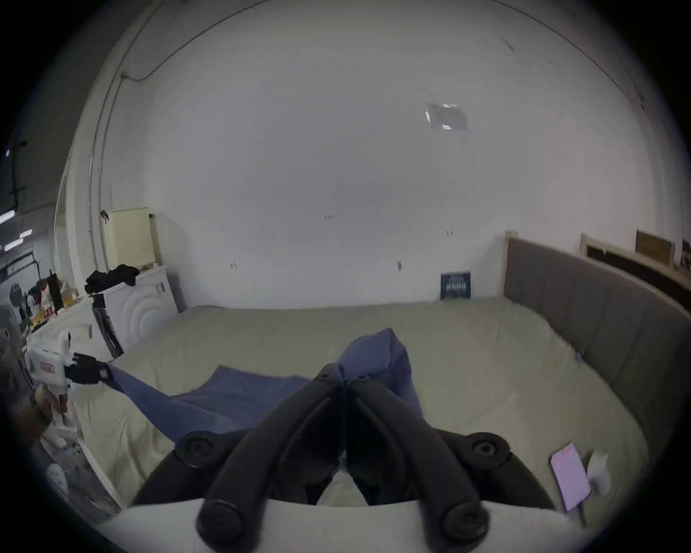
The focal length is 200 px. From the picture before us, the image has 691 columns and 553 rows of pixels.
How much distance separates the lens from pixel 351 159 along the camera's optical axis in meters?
0.901

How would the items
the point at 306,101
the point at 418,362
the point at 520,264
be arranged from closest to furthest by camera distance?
the point at 418,362, the point at 520,264, the point at 306,101

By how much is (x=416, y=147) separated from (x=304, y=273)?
88.0 centimetres

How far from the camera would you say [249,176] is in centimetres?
98.6

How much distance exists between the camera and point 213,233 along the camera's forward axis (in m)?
1.113

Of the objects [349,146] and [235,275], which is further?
[235,275]

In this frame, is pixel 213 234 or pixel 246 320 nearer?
pixel 246 320

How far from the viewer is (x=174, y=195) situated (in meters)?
1.078

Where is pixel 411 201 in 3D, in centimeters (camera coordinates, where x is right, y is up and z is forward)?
(32.3, 36.9, 92.0)

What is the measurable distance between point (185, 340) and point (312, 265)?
2.540ft

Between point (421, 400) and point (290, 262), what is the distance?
2.996ft

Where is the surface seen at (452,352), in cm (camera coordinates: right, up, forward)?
(34.3, -24.1, 56.9)

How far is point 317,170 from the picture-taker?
0.937 m

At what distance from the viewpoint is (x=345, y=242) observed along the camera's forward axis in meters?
1.021

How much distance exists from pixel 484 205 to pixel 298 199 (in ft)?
3.193

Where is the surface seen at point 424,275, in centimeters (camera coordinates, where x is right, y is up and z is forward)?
(40.9, 0.5, 101.5)

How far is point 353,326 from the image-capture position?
0.842 meters

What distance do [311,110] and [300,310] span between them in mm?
1085

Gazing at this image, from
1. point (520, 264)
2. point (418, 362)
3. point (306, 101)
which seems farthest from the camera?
point (306, 101)

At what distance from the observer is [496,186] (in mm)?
819

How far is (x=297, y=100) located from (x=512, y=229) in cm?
138.0

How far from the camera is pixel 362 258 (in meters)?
1.033

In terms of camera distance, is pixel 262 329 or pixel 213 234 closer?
pixel 262 329
